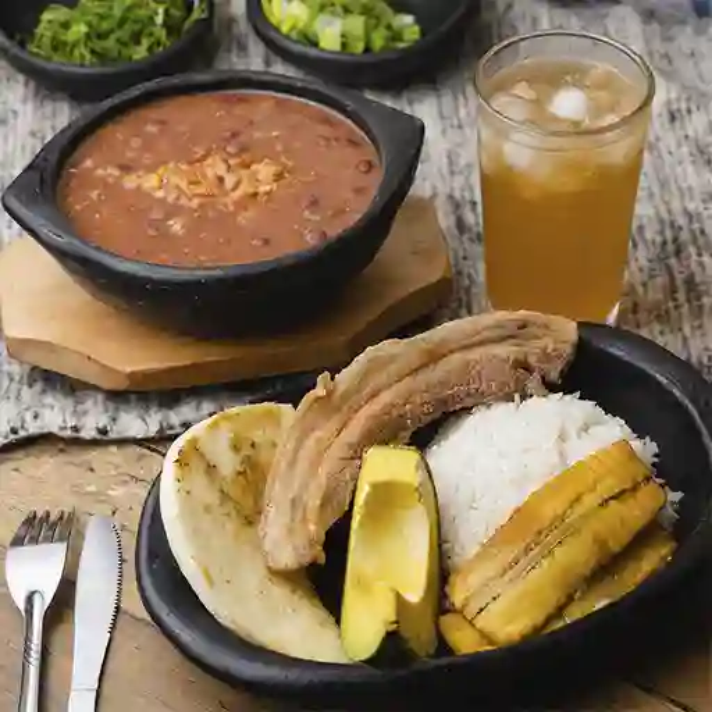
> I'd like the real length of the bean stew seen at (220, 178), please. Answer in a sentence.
End to end, the bean stew seen at (220, 178) spans about 15.2 cm.
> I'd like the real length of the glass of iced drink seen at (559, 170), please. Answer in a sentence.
End to end, the glass of iced drink seen at (559, 170) spans about 12.7 cm.
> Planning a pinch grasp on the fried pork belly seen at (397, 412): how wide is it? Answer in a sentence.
The true width of the fried pork belly seen at (397, 412) is 3.8 cm.
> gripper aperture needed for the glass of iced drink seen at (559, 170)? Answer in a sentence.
The physical width of the glass of iced drink seen at (559, 170) comes out to 7.2 cm.
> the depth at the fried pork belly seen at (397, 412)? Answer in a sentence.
The distance from the camera to the fried pork belly seen at (397, 412) comes out to 82.8 cm.
